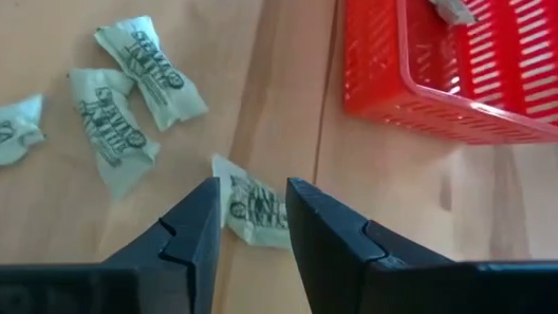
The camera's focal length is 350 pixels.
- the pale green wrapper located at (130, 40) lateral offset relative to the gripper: left 0.054 metres
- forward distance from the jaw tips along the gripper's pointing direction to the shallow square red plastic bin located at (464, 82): 0.115 metres
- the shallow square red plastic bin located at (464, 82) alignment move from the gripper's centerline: right 0.136 metres / up 0.013 metres
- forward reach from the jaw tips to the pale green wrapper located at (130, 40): 0.060 metres
